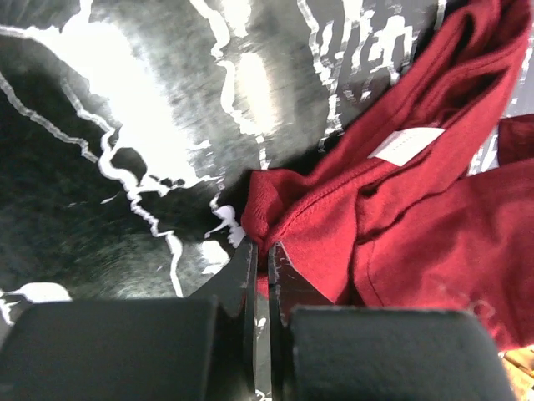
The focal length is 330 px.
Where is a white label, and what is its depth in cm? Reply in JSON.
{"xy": [403, 145], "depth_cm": 16.9}
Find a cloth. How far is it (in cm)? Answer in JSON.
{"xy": [423, 236], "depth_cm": 23.6}
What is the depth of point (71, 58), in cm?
8.3
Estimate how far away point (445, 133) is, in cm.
18.1
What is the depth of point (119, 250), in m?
0.12
